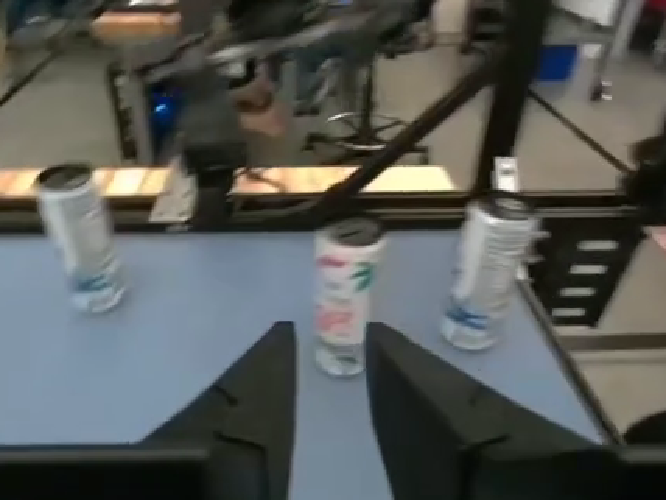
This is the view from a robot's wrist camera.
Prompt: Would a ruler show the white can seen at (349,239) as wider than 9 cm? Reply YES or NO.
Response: NO

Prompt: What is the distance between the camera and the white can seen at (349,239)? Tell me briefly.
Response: I'd say 41.0 cm.

